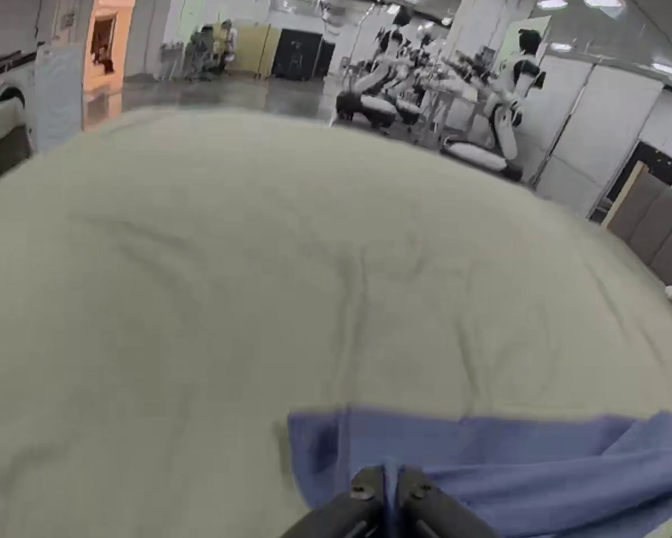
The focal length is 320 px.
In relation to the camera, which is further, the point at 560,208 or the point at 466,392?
the point at 560,208

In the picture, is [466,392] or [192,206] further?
[192,206]

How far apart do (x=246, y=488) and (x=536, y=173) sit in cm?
394.7

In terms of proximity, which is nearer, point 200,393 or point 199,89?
point 200,393

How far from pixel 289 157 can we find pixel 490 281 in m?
0.441

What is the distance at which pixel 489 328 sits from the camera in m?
0.302

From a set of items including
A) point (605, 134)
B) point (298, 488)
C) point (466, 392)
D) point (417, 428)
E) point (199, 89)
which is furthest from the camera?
point (199, 89)

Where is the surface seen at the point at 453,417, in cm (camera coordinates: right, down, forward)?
(8.5, 10.7, 20.3)

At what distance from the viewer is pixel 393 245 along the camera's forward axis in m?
0.399

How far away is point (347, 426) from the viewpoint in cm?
17.7

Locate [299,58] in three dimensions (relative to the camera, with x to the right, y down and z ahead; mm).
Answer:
(-1043, -5084, 6741)

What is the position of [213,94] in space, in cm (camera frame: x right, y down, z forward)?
(-186.1, -261.8, 418.7)

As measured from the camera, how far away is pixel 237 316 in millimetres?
248

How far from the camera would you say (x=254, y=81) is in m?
5.969

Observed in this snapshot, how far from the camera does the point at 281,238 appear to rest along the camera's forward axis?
0.356 m

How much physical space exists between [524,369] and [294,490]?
0.240 m

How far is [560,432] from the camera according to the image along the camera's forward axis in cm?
19.1

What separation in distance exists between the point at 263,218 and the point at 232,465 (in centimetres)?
29.0

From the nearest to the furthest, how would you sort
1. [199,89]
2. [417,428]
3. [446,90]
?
[417,428]
[446,90]
[199,89]

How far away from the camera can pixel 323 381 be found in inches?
8.33

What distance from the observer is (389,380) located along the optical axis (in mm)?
222

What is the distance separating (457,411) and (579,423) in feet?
0.430

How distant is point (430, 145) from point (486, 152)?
1.238 m
